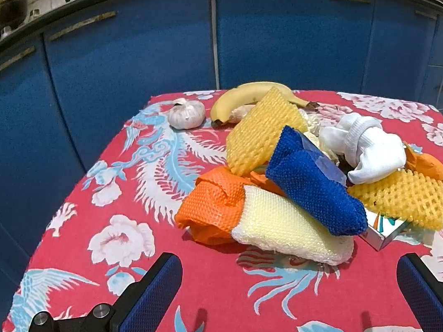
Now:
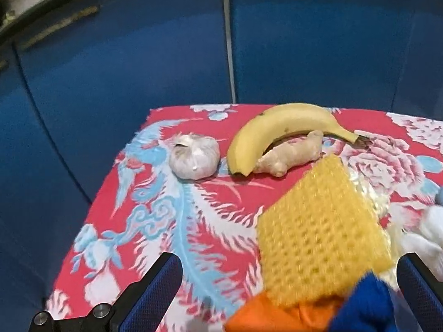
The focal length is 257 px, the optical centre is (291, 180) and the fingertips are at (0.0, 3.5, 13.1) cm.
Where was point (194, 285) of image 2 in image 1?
[179, 182]
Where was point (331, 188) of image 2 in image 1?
[272, 101]
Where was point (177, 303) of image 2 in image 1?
[165, 194]
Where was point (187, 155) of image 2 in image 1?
[182, 109]
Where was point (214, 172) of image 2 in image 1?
[200, 123]
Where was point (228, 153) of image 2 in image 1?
[211, 111]
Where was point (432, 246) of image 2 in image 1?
[341, 131]
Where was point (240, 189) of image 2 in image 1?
[218, 133]
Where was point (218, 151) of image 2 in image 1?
[204, 111]
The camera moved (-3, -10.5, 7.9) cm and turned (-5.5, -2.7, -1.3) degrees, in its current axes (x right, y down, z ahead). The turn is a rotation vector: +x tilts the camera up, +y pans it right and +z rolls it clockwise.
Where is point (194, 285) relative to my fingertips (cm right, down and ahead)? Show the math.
Same point in image 1: (179, 182)
Lens distortion: too large to triangulate
Depth by eye ≈ 17.6 cm
Right of the camera ≈ -7.5 cm
Down from the camera ≈ 8.1 cm
Offset = (right, down, depth) - fingertips = (-7.5, 8.1, 17.6) - (0.0, 3.5, 13.1) = (-7.5, 4.6, 4.5) cm
Is that point where the fingertips would close? no
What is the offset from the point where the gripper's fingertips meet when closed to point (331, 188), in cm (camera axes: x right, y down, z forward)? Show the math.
Same point in image 1: (272, 101)
Lens distortion: small
Without the rotation = (272, 101) rotated by (5.5, 2.7, 1.3) degrees = (286, 73)
Disparity in y = 73 - 188 = -115 px
Pixels from centre = 73 - 180 = -107 px
Depth = (focal length · move down - pixels from centre · move ahead) / disparity = (257 · (-10.5) - (-107) · 7.9) / (-115) = (-2698.5 - (-845.3)) / (-115) = -1853.2 / (-115) = 16.1 cm
Right of the camera = (x - centre x) · depth / focal length = (331 - 291) · 16.1 / 257 = 2.5 cm
Down from the camera = (y - centre y) · depth / focal length = (188 - 180) · 16.1 / 257 = 0.5 cm
Offset = (right, down, depth) - fingertips = (2.5, 0.5, 16.1) - (0.0, 3.5, 13.1) = (2.5, -3.0, 3.0) cm
Is that point where the fingertips would close? no
